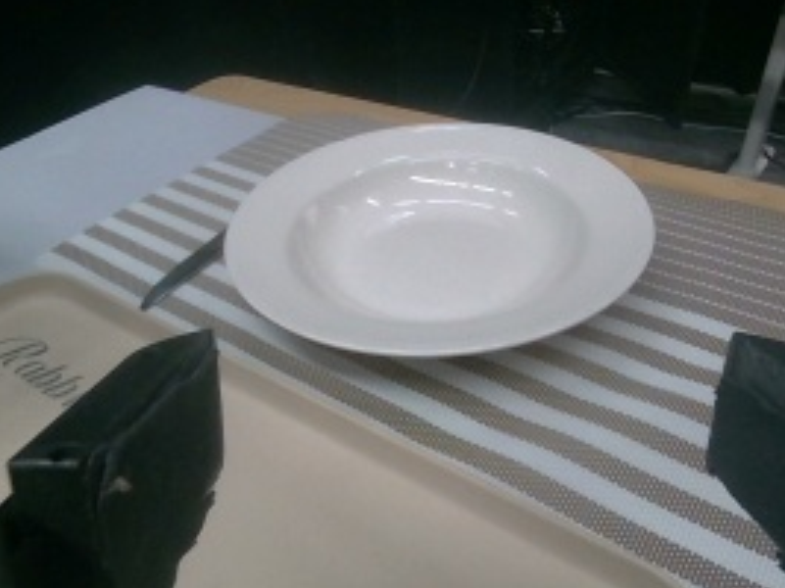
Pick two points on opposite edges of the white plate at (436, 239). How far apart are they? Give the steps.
True size: about 20.6 cm
Edge pixels: (227, 239), (651, 239)
Size in the image = 651 - 227 = 424 px
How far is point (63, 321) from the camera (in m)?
0.334
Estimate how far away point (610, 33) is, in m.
1.879
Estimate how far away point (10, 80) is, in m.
0.708
